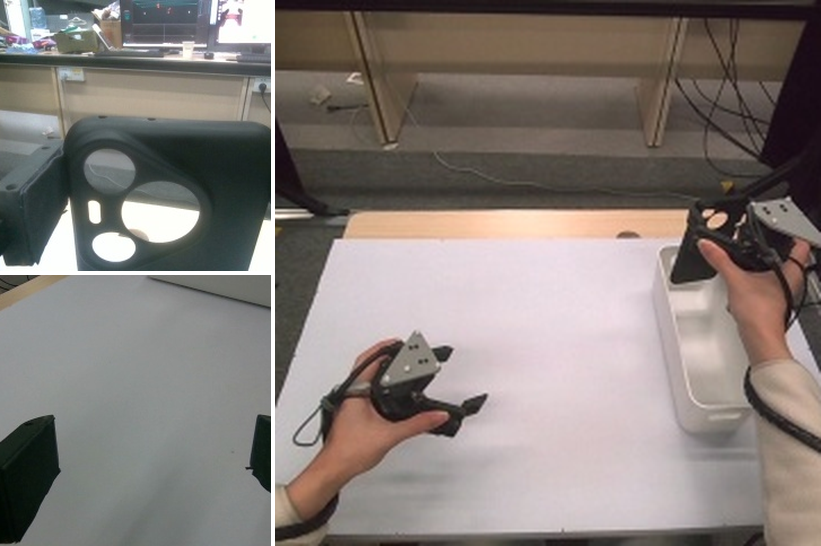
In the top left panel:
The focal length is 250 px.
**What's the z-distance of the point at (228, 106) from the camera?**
144.2 cm

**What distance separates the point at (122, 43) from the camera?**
175.5 cm

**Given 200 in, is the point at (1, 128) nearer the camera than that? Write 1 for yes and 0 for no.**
1

